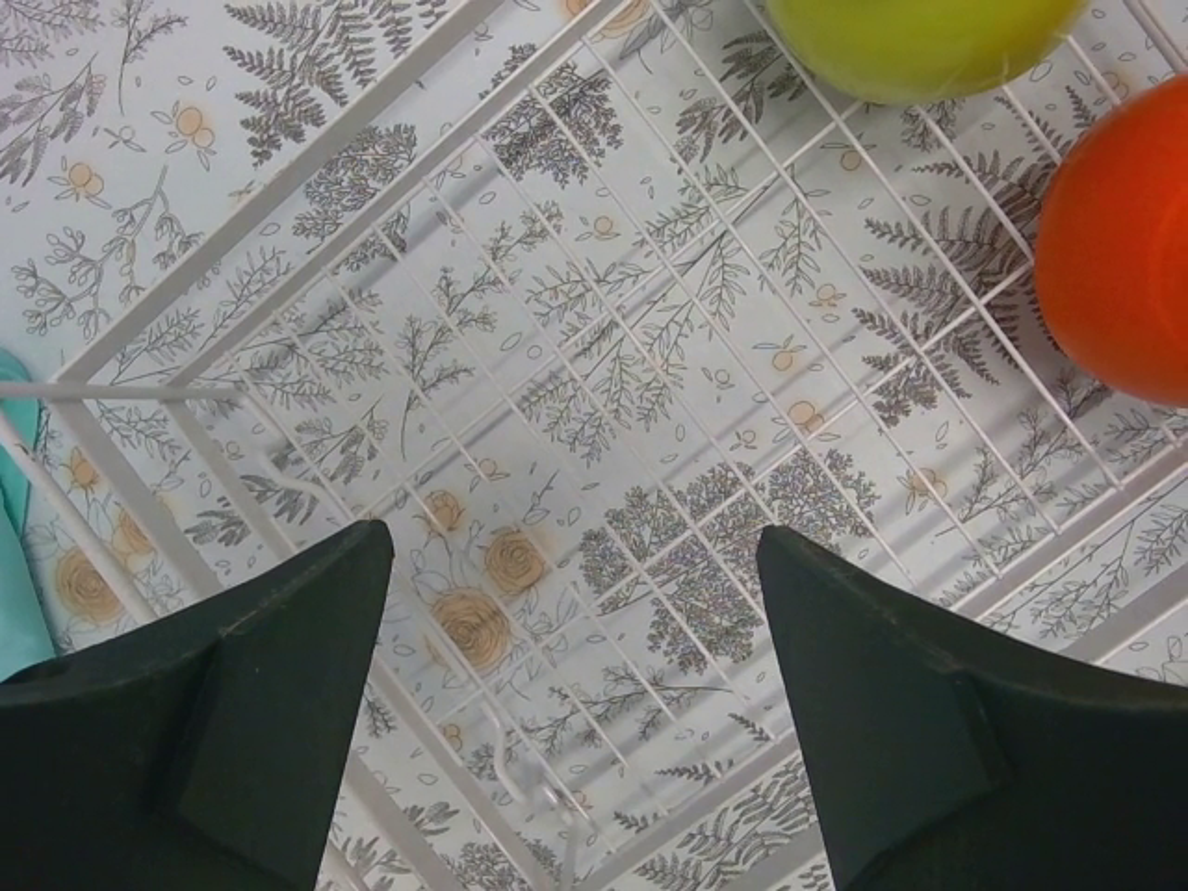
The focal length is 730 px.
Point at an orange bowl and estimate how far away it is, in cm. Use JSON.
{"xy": [1110, 249], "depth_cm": 22.3}
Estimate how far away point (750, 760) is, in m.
0.327
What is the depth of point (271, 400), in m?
0.332
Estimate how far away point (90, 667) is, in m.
0.075
